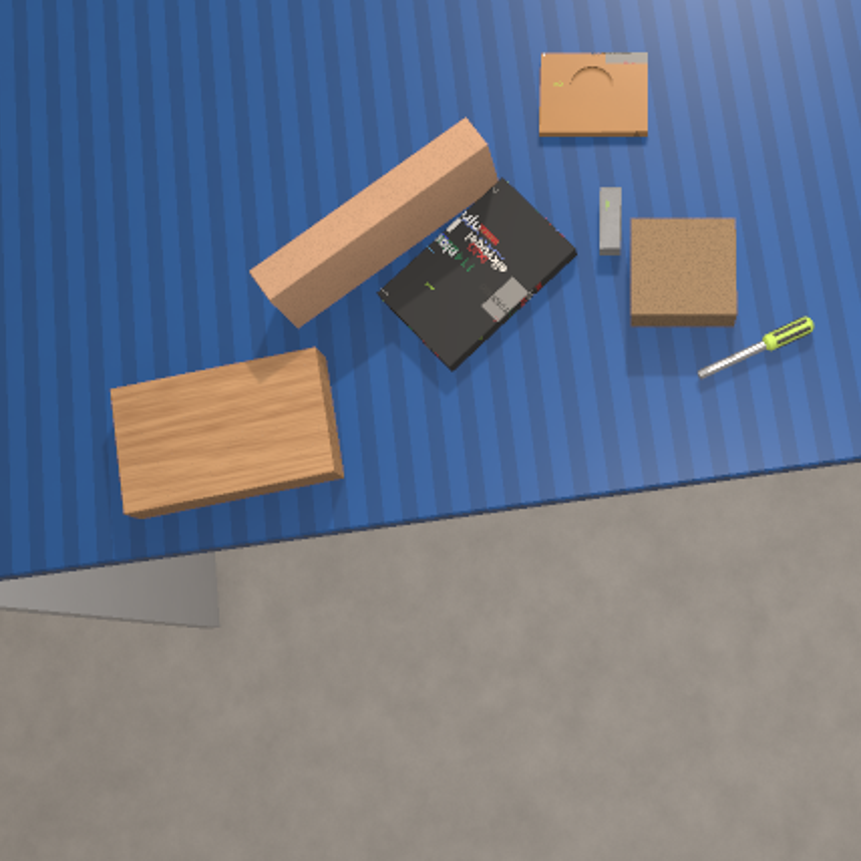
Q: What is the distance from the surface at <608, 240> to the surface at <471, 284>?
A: Approx. 14 cm
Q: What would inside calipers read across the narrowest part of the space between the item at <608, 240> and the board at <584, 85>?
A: Approx. 6 cm
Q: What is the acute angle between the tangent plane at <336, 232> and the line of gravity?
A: Approx. 90 degrees
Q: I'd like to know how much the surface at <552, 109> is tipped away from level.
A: Approx. 0 degrees
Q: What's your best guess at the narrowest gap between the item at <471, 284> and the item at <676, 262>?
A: Approx. 5 cm
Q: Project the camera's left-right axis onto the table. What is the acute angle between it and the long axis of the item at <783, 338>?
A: Approx. 24 degrees
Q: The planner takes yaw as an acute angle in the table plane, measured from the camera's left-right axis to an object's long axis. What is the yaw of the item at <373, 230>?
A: Approx. 35 degrees
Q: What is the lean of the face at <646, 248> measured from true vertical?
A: Approx. 90 degrees
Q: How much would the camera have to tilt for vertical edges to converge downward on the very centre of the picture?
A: Approx. 14 degrees
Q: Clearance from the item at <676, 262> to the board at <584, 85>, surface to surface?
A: Approx. 10 cm
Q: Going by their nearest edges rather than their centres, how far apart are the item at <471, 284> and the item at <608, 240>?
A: Approx. 2 cm
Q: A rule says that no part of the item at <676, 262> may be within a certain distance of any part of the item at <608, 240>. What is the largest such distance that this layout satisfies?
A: Approx. 1 cm
